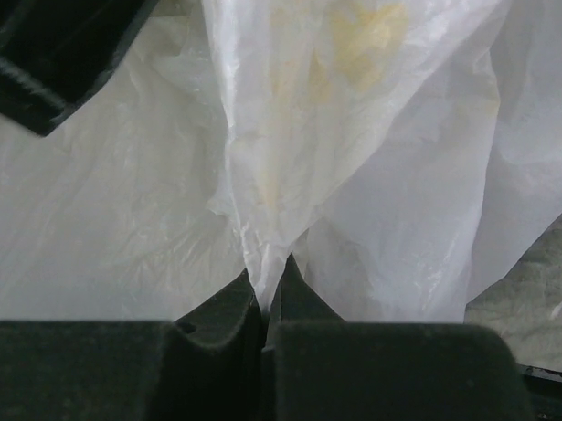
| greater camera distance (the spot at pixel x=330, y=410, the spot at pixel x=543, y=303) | The spot at pixel x=543, y=303. |
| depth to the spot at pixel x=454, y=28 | 12.1 cm. |
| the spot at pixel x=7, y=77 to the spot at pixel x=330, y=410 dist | 9.0 cm. |
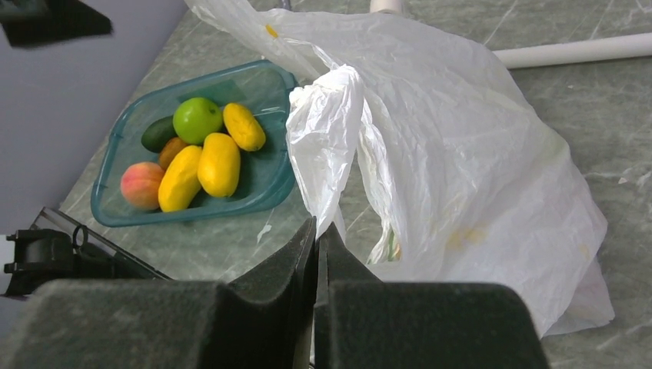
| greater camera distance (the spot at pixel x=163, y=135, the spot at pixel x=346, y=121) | The spot at pixel x=163, y=135. |
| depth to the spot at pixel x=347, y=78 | 12.1 cm. |
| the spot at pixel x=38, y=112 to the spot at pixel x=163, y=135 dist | 30.2 cm. |
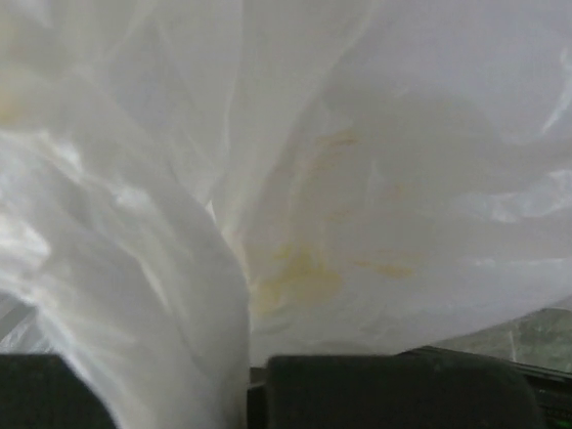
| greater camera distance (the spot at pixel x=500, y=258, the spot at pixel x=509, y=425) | The spot at pixel x=500, y=258. |
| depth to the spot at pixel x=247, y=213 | 22.9 cm. |
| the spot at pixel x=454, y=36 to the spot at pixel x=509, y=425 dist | 23.2 cm. |
